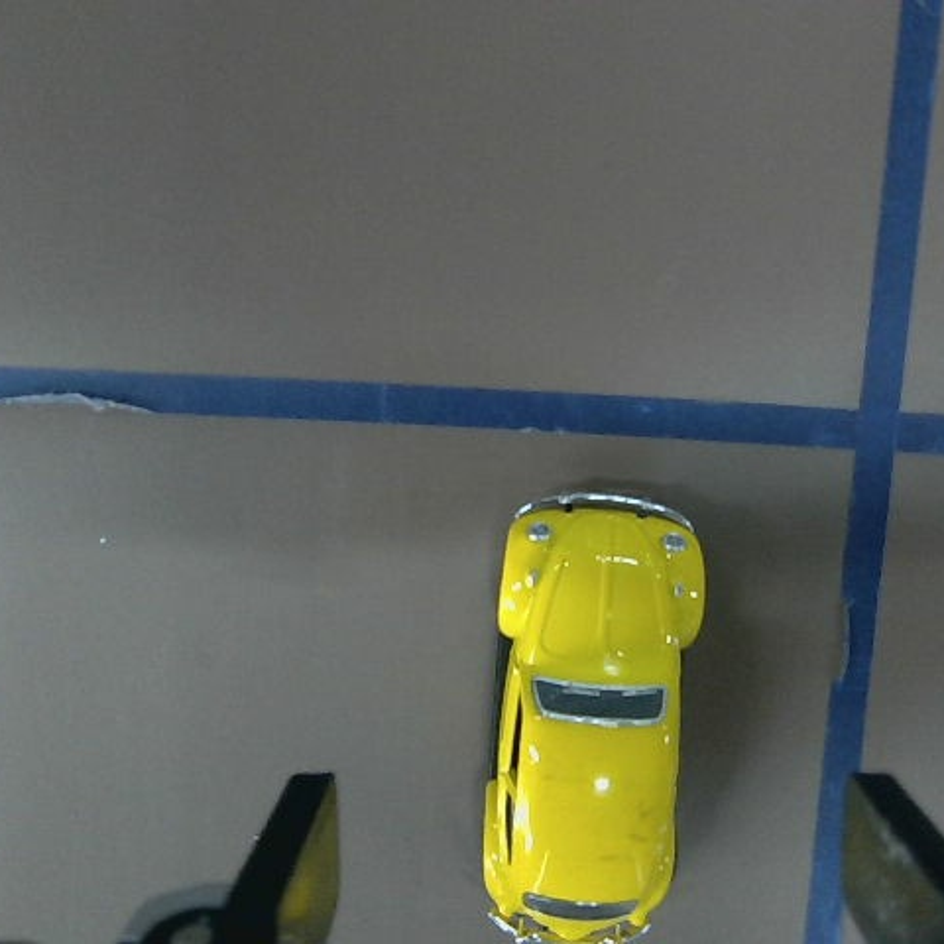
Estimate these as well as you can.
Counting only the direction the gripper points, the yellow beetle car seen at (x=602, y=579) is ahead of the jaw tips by 4.7 centimeters.
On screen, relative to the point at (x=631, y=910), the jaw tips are higher.
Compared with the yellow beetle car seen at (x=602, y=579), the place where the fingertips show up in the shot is lower.
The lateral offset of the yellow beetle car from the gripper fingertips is 0.7 centimeters right.
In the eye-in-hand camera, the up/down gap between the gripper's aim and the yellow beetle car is 2.9 centimeters up.
